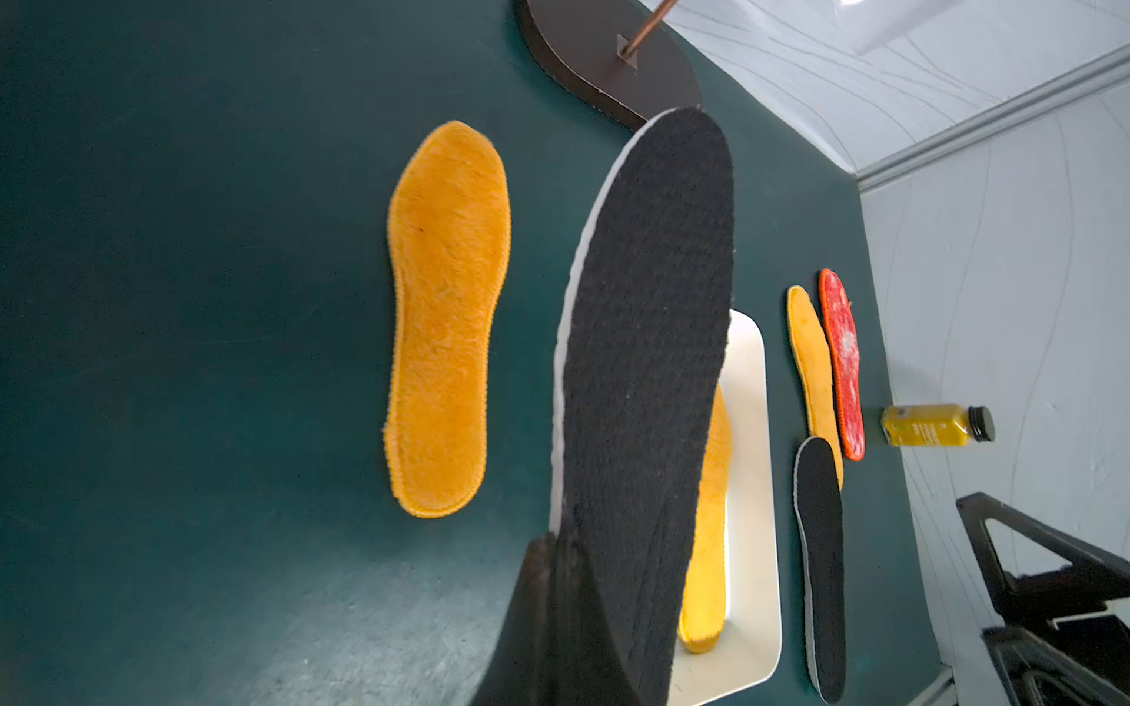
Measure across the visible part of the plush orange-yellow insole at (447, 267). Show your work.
Physical size ≈ 23.6 cm
Edge pixels: (444, 514), (450, 122)
Size in the image = sqrt((450 - 444)^2 + (514 - 122)^2) = 392 px
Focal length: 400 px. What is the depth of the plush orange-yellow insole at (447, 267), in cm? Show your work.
Depth = focal length * physical size / size in the image = 400 * 23.6 / 392 = 24.1 cm
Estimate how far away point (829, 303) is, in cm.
52.6
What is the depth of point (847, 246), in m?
0.613
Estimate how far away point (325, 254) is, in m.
0.217
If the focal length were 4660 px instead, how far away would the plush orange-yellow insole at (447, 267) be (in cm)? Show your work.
Depth = focal length * physical size / size in the image = 4660 * 23.6 / 392 = 280.6 cm
